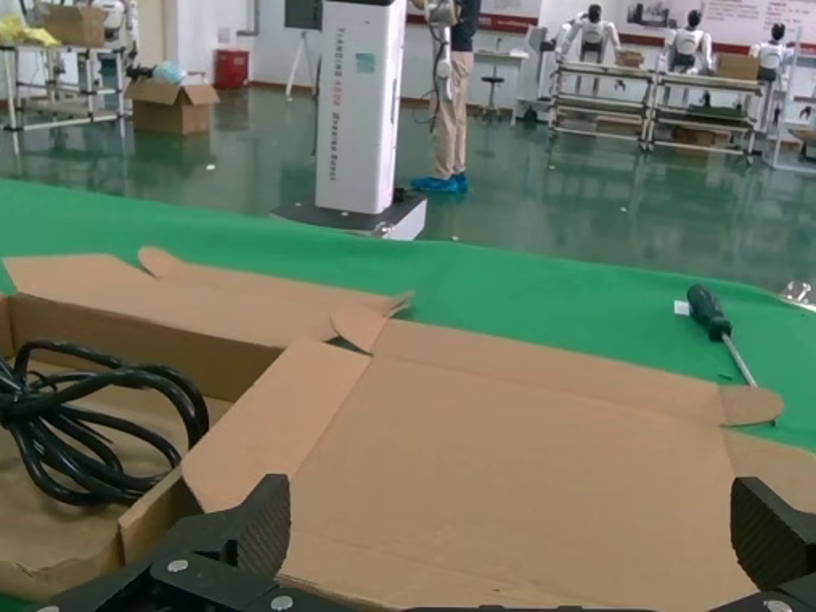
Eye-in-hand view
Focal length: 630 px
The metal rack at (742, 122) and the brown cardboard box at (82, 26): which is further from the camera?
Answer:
metal rack
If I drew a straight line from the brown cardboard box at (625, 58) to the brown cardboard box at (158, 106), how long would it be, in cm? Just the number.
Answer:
399.9
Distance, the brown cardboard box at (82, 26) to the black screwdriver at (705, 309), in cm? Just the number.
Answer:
489.7
